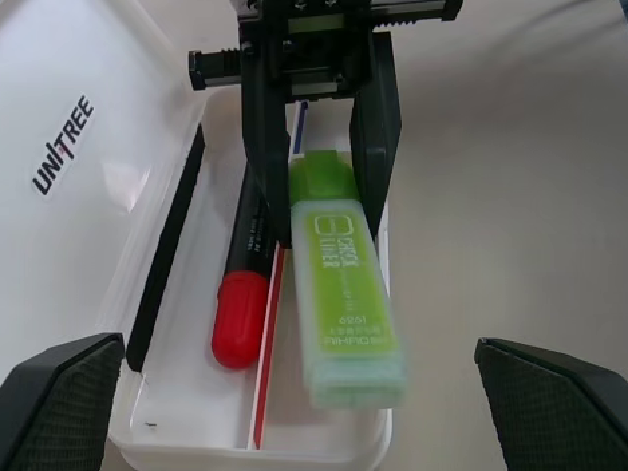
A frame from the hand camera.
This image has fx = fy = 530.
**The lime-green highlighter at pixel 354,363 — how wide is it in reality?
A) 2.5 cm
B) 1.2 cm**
A

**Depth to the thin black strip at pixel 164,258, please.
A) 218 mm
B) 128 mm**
A

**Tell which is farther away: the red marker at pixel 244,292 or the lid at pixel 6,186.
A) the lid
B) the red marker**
B

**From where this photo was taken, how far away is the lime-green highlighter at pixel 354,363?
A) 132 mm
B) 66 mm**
A

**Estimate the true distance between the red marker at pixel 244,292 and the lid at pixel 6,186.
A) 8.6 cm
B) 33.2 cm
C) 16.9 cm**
A

